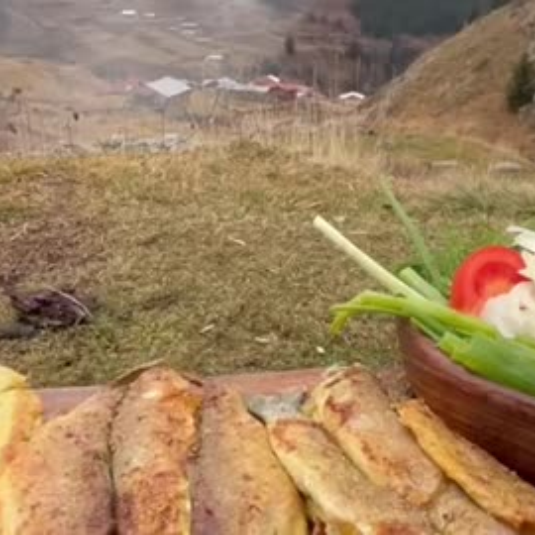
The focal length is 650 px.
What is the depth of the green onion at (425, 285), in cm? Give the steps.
Opposite edges: (401, 269), (445, 304)
Real span ≈ 3.6 cm
Apparent span = √((445 - 401)² + (304 - 269)²) = 56 px
Distance = focal length · real span / apparent span = 650 · 3.6 / 56 = 41.8 cm
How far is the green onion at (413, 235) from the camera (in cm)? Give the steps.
Opposite edges: (383, 178), (441, 291)
Real span ≈ 8.5 cm
Apparent span = √((441 - 383)² + (291 - 178)²) = 127 px
Distance = focal length · real span / apparent span = 650 · 8.5 / 127 = 43.5 cm
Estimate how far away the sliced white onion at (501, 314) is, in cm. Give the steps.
Opposite edges: (514, 286), (514, 337)
Real span ≈ 2.9 cm
Apparent span = 337 - 286 = 51 px
Distance = focal length · real span / apparent span = 650 · 2.9 / 51 = 37.0 cm
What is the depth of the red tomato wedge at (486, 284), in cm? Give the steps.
Opposite edges: (449, 304), (518, 251)
Real span ≈ 5.3 cm
Apparent span = √((518 - 449)² + (304 - 251)²) = 87 px
Distance = focal length · real span / apparent span = 650 · 5.3 / 87 = 39.6 cm
